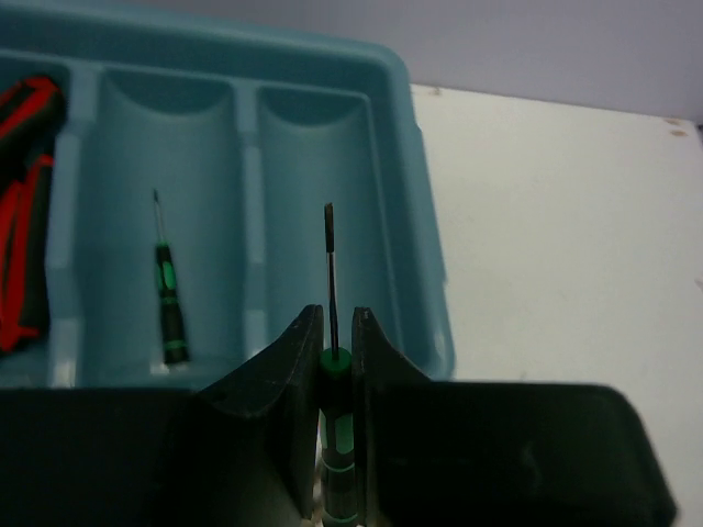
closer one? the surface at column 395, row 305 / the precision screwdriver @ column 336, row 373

the precision screwdriver @ column 336, row 373

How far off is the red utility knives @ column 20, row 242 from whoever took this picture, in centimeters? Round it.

28 cm

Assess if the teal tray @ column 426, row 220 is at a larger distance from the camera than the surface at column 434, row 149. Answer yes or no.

no

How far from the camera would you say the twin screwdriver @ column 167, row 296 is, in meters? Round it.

0.33 m

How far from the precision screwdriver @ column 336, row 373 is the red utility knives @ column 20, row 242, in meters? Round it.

0.27 m

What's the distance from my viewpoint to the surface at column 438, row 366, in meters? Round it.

0.30 m

